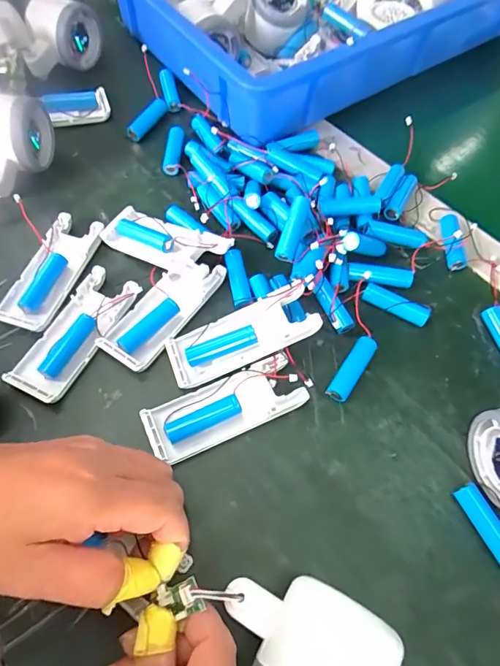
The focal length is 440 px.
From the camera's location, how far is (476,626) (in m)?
0.24

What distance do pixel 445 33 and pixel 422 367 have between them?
349mm

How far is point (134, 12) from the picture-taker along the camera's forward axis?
449 mm

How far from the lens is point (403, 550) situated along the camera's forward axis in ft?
0.85

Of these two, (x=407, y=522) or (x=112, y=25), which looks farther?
(x=112, y=25)

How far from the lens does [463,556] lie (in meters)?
0.26

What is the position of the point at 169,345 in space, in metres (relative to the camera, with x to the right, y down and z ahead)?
(-0.057, 0.009, 0.311)

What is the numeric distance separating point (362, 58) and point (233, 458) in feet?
1.16

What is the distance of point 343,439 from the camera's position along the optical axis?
29.2cm

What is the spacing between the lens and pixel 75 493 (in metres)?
0.19

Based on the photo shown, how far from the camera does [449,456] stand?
28.7 centimetres

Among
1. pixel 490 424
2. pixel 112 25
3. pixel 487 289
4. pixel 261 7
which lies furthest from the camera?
pixel 112 25

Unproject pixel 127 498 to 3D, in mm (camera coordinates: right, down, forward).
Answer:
(-57, 77, 203)

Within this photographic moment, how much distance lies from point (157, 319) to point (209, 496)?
0.13m

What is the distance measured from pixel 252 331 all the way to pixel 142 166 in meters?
0.21

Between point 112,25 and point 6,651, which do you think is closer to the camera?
point 6,651

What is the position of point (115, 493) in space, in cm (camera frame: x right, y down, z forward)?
(-6.2, 7.4, 20.2)

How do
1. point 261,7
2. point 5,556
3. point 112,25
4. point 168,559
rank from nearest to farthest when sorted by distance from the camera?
point 5,556, point 168,559, point 261,7, point 112,25

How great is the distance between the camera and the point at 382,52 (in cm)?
39.3

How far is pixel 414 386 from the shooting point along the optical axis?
31.1 centimetres

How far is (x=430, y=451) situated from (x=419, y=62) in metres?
0.40
